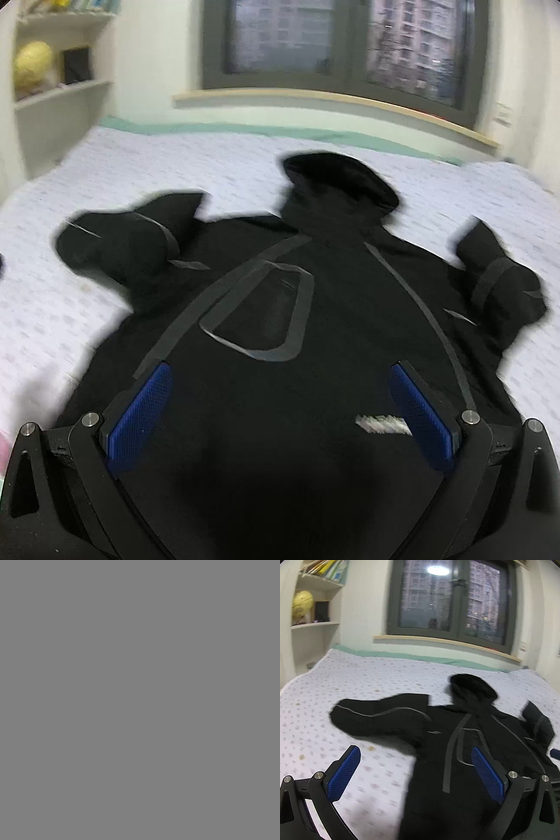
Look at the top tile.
Do you think pixel x=250, y=455 or the black hooded jacket at x=285, y=311 is closer to the camera? Reply in plain English.
It looks like pixel x=250, y=455 is nearer.
Is pixel x=350, y=268 nearer the camera than pixel x=333, y=350 is? Yes or no?
no
Give me the range from the camera to pixel x=427, y=92. [cm] Reply in plain English.
75.9 cm or so.
